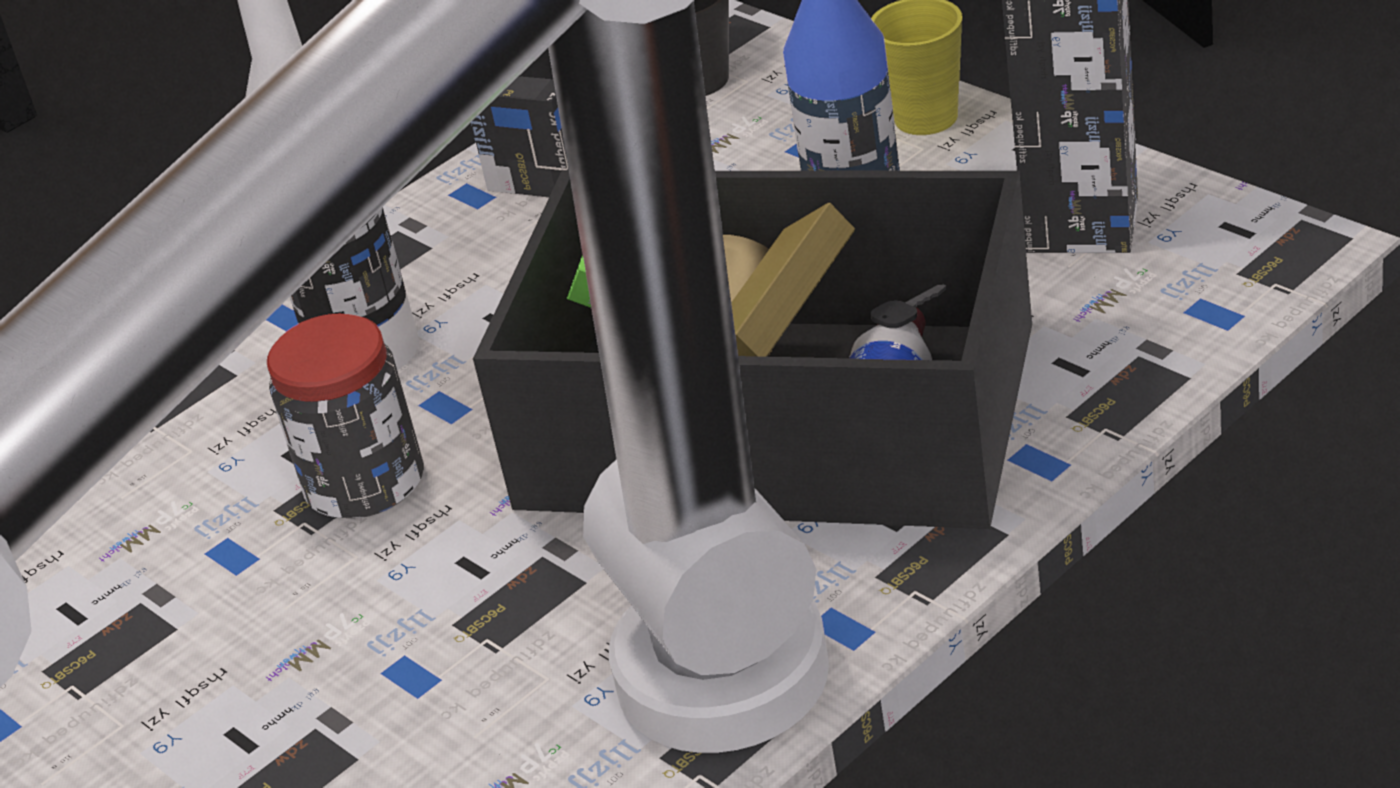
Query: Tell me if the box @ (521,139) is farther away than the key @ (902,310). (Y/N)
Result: Y
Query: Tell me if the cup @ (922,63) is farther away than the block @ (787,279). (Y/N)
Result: Y
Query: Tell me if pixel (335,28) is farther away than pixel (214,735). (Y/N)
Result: N
